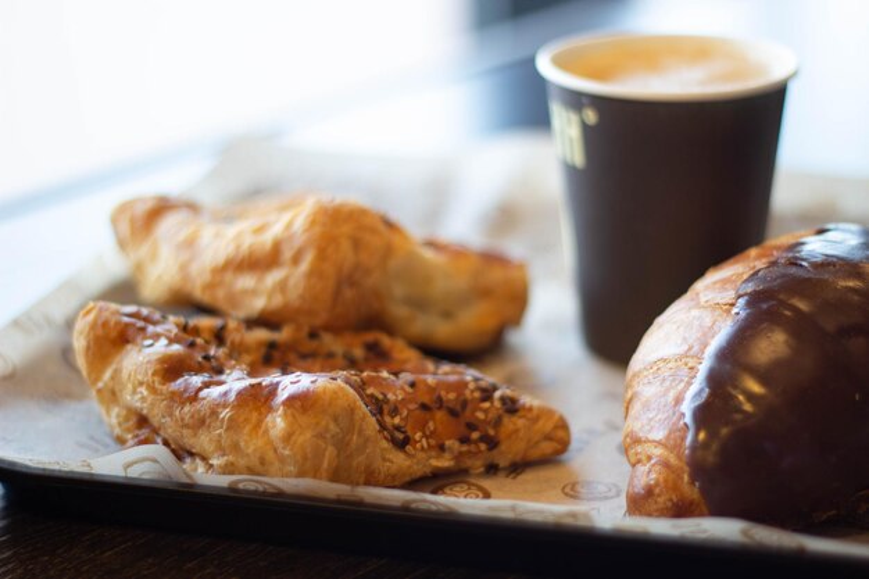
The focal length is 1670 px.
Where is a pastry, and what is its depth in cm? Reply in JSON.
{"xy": [303, 401], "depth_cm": 42.6}
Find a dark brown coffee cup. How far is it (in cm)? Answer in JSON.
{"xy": [660, 165], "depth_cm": 50.9}
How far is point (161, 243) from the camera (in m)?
0.536
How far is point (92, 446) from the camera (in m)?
0.474
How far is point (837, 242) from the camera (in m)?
0.457
